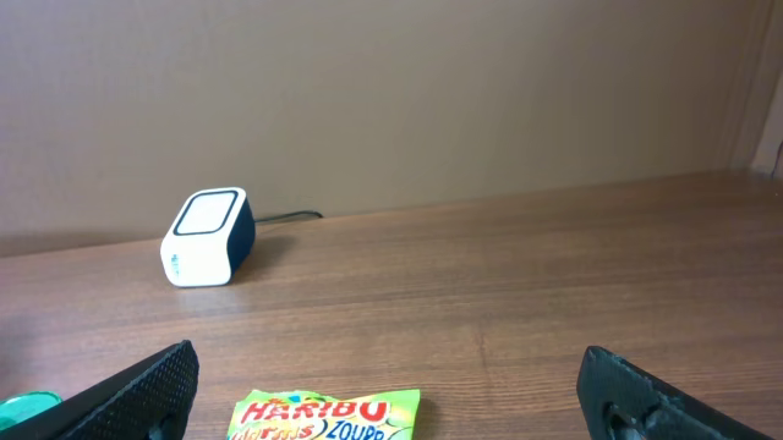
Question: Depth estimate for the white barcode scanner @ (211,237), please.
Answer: 0.482 m

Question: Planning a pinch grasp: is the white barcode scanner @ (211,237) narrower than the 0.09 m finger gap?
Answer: no

